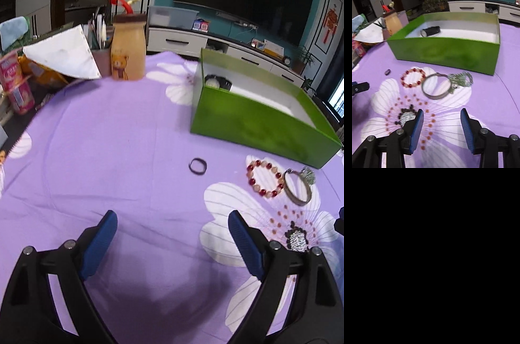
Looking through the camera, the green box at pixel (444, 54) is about 0.205m away.
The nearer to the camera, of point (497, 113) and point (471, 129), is point (471, 129).
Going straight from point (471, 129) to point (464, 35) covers 0.309m.
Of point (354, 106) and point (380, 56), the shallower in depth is point (354, 106).
